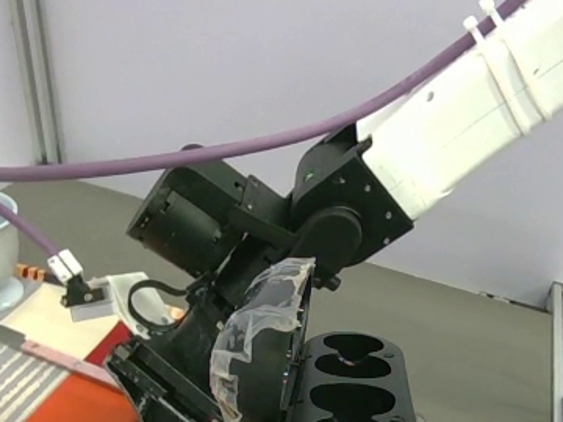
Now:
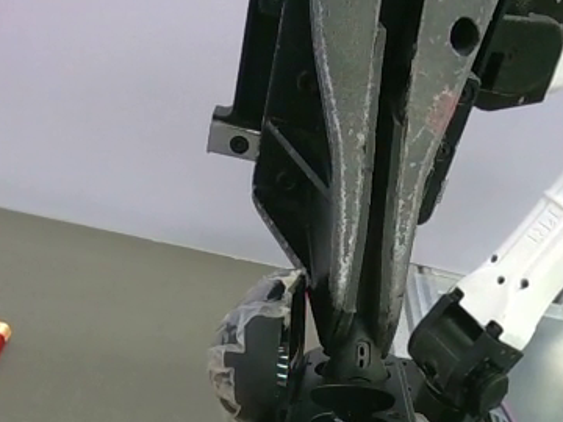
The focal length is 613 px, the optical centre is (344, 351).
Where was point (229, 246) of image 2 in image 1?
[412, 265]
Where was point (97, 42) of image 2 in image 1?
[311, 72]
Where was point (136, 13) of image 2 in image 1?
[347, 44]
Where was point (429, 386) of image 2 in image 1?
out of view
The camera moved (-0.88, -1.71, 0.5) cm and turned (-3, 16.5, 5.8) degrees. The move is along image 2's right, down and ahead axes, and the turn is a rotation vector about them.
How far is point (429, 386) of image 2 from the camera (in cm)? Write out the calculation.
Same point in image 1: out of view, so can't triangulate
Depth ≈ 54.9 cm
